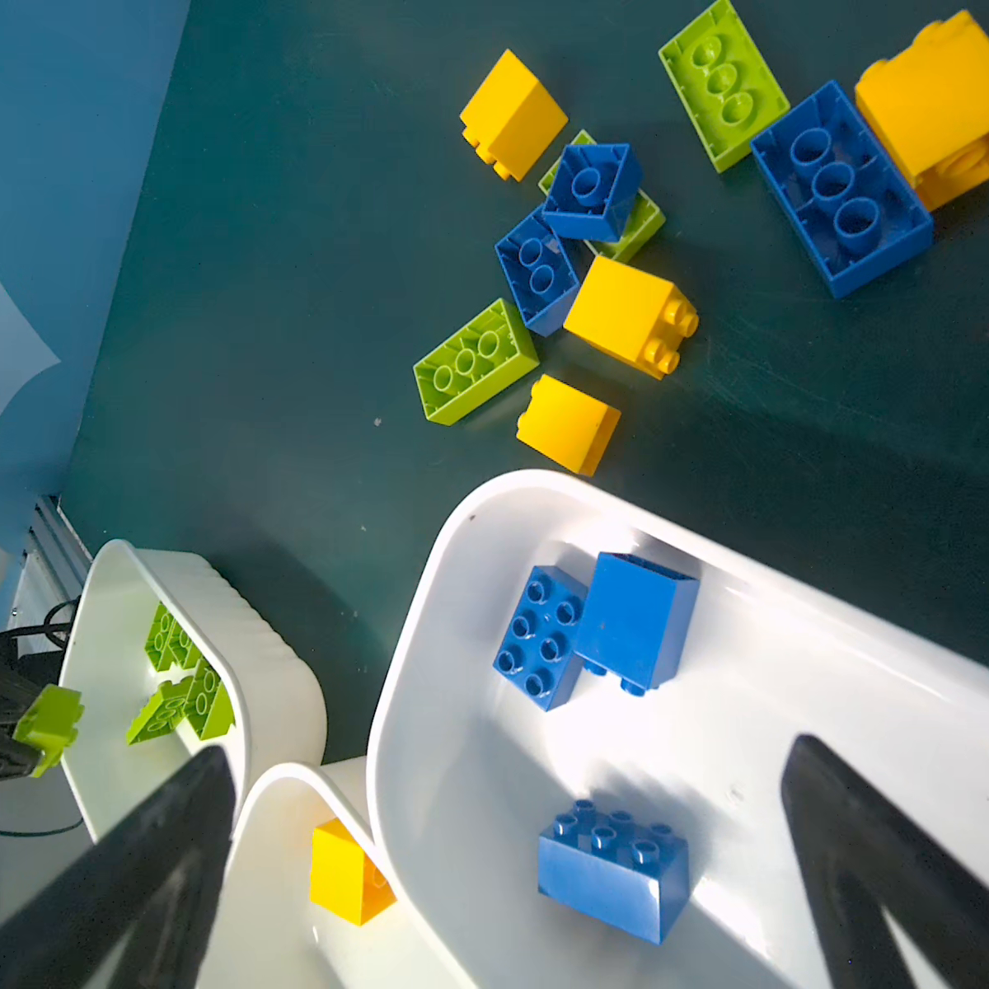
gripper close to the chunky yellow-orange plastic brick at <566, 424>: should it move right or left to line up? right
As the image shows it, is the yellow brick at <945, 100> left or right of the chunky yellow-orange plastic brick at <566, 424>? right
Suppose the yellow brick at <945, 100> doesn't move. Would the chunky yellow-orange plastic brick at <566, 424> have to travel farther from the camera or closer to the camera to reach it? closer
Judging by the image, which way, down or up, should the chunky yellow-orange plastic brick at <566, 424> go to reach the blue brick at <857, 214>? up
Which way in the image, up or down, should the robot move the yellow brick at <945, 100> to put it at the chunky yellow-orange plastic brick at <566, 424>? down
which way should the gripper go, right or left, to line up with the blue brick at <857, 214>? right
